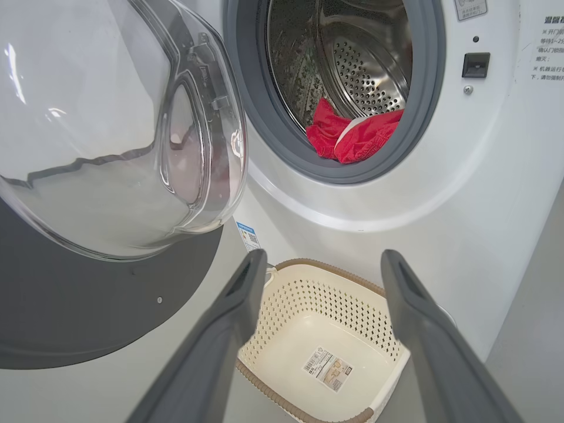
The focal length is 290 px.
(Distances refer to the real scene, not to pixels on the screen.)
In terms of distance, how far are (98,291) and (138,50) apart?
0.720 ft

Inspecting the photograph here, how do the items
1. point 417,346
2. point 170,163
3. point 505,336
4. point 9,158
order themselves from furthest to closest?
point 505,336 → point 170,163 → point 9,158 → point 417,346

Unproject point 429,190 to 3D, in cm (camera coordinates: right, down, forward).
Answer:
(19.0, -2.7, 35.5)

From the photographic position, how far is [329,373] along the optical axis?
1.662 ft

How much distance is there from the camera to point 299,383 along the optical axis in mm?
506

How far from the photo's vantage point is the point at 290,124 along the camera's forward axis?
0.565m

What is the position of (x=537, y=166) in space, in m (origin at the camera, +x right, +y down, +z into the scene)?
(0.243, -0.044, 0.248)

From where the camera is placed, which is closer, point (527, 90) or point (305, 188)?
point (527, 90)

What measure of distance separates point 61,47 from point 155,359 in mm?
610

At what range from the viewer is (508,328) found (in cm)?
48.9

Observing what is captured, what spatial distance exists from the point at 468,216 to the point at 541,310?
403 mm

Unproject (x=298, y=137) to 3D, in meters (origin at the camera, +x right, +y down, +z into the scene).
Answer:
(0.032, -0.139, 0.558)

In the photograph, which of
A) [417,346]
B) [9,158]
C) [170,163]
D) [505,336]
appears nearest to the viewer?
[417,346]

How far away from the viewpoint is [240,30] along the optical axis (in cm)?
46.2

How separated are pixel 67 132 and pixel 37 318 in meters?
0.146

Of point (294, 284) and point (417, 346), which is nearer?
point (417, 346)

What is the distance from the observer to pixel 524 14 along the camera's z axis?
0.210 meters

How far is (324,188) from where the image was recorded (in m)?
0.498

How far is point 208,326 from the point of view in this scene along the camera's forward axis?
0.076 meters

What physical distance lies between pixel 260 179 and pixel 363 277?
27.7cm

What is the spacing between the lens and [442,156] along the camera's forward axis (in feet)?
1.070

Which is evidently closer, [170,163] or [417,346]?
[417,346]

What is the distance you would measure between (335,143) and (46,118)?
0.395m
